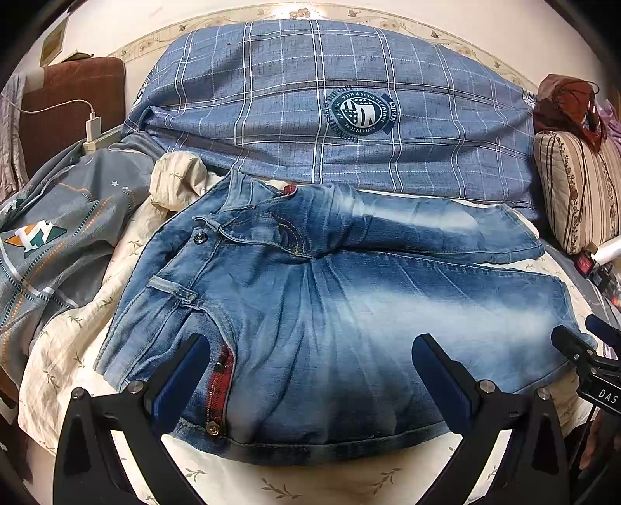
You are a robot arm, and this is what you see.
Input: How much more distant from the viewpoint is the jeans located at x=330, y=311 than the surface at x=264, y=376, in inches?
Output: 2.2 inches.
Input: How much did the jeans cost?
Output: I can't tell the price of the jeans from the photo.
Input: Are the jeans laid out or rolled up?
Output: The jeans are laid out.
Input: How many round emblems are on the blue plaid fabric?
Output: There is one round emblem on the blue plaid fabric.
Input: dist the surface at x=208, y=389 to the jeans located at x=330, y=311, in inches?
Output: 4.5 inches.
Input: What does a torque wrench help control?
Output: How tightly a bolt is turned
